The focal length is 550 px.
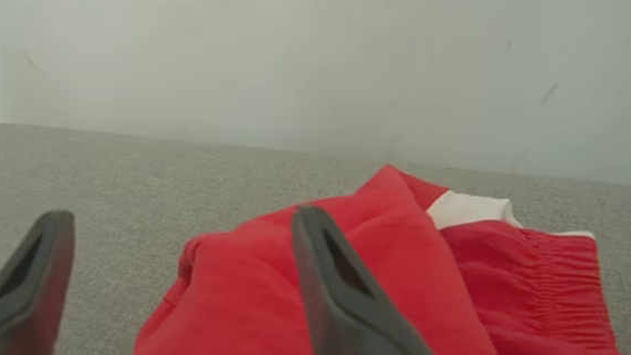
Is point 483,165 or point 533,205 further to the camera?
point 483,165

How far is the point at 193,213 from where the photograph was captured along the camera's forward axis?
29.3cm

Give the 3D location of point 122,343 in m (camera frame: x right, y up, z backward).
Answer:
(-0.075, -0.066, -0.207)

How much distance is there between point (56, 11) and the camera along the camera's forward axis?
562 millimetres

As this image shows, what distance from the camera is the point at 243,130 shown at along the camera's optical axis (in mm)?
551

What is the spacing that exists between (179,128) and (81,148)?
0.184m

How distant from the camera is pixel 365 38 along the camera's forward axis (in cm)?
47.3

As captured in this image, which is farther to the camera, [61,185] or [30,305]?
[61,185]

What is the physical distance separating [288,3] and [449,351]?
393 mm

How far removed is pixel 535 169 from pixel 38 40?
1.737 feet

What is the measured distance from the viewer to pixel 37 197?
316 mm

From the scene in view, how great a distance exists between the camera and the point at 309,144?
0.533 m

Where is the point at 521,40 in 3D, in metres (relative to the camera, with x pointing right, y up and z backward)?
(0.149, 0.102, -0.438)

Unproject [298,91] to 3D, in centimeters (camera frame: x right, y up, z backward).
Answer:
(-1.6, 8.0, -51.3)

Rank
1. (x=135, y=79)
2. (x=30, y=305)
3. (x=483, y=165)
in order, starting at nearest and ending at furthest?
(x=30, y=305) → (x=483, y=165) → (x=135, y=79)

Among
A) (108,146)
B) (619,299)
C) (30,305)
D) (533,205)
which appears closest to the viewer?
(30,305)

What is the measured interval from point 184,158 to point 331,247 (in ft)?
0.963

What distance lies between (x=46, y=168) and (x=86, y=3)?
267 mm

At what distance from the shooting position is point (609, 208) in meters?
0.308

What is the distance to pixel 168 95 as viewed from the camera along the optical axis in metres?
0.562

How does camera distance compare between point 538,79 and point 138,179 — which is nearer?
point 138,179

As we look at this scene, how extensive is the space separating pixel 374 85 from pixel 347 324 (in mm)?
421

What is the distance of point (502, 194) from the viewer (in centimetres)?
32.2
